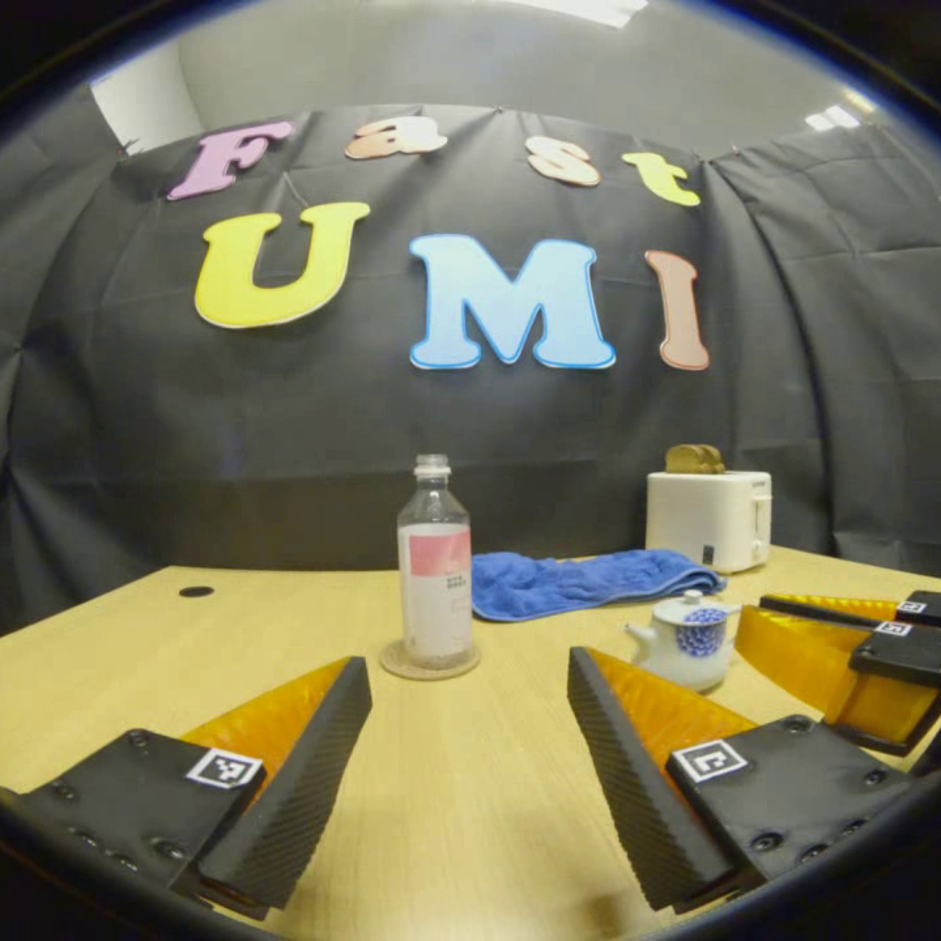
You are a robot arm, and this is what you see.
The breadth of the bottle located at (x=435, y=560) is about 6 cm.
